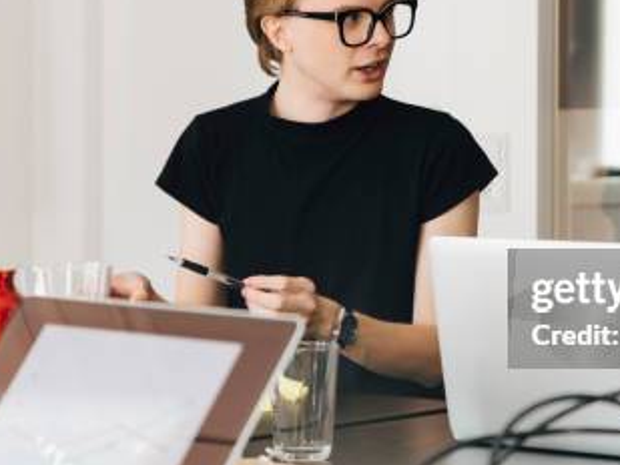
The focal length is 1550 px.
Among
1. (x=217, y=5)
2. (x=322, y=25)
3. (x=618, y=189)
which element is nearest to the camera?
(x=322, y=25)

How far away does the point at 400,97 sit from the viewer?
3532 millimetres

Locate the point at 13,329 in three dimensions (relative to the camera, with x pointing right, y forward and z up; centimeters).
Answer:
(-24, 127, -8)

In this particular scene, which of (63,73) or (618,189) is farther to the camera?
(63,73)

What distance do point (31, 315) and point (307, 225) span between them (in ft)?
4.63

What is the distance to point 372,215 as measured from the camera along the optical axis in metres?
2.62

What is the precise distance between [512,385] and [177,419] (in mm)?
636

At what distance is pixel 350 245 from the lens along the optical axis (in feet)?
8.62

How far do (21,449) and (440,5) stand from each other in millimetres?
2426

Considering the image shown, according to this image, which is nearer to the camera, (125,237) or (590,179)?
(590,179)

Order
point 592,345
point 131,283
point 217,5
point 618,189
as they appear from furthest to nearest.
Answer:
1. point 217,5
2. point 618,189
3. point 131,283
4. point 592,345

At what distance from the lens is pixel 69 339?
1.23m

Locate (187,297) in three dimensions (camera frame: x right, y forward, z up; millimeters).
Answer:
(-204, 2614, -109)

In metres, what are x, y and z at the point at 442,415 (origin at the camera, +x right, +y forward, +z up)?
(0.17, 1.99, -0.24)

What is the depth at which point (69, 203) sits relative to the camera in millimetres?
4160

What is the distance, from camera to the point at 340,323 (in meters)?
2.02

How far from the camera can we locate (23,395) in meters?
1.21

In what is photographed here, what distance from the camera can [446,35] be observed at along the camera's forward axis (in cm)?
344

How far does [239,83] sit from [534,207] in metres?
0.92

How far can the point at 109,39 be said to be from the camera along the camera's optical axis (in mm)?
4102

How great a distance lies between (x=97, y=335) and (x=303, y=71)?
1.51 meters

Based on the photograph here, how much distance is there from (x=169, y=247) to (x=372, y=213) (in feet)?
4.91
